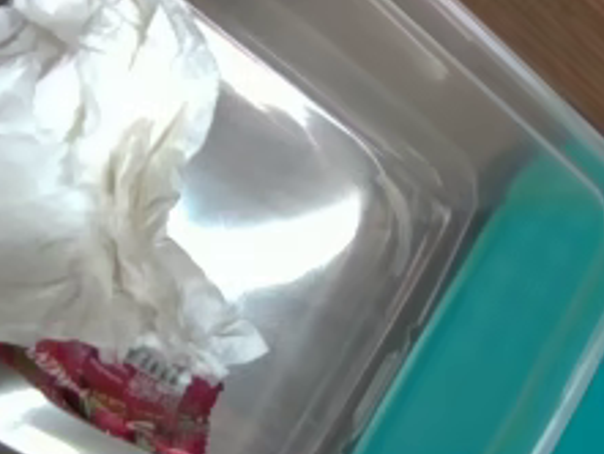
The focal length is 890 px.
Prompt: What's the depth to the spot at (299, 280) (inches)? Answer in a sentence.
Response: Measured from the camera, the spot at (299, 280) is 13.0 inches away.

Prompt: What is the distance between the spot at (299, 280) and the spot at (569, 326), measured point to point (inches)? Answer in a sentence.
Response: The vector from the spot at (299, 280) to the spot at (569, 326) has a length of 4.2 inches.

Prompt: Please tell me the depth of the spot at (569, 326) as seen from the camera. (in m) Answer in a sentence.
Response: The estimated depth of the spot at (569, 326) from the camera is 0.262 metres.

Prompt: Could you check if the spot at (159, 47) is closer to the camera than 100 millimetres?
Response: No

